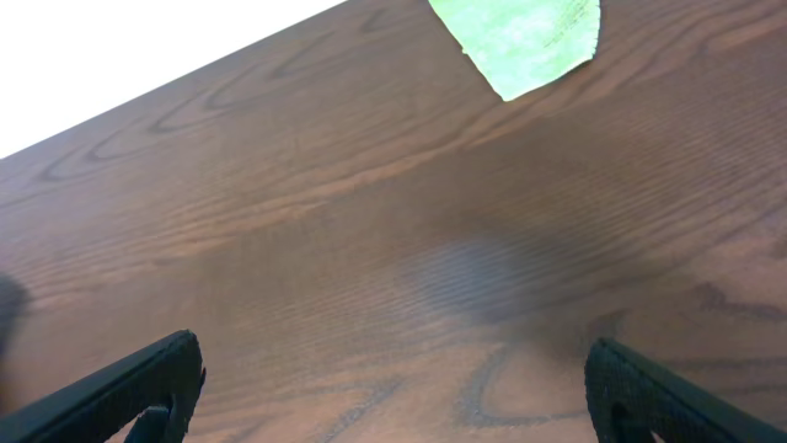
jaws-to-lime-green cloth at pixel (529, 38) translation:
14.1 centimetres to the right, then 7.1 centimetres up, then 37.9 centimetres forward
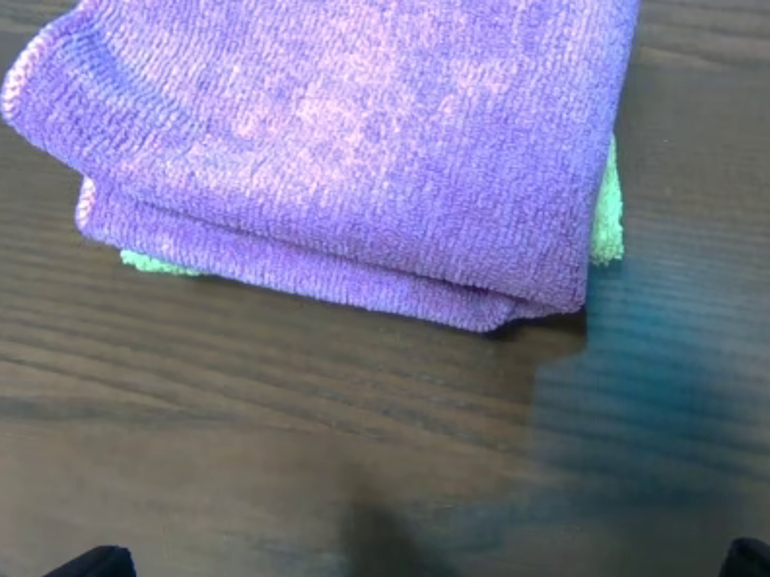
jaws-to-purple cloth at pixel (339, 152) translation:
1.7 centimetres to the left, then 4.9 centimetres up, then 8.5 centimetres forward
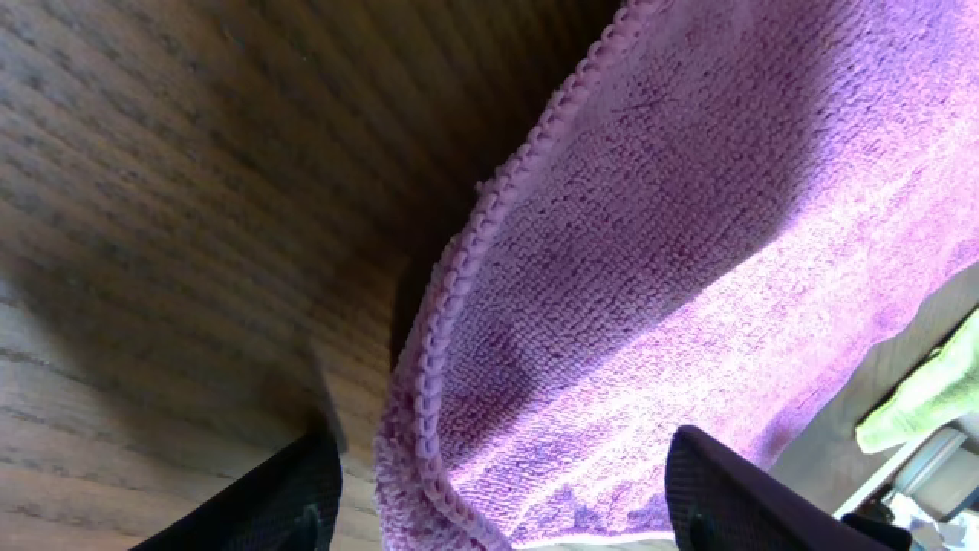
jaws-to-purple cloth at pixel (722, 227) translation:
4.8 centimetres to the right, then 3.7 centimetres up, then 2.4 centimetres forward
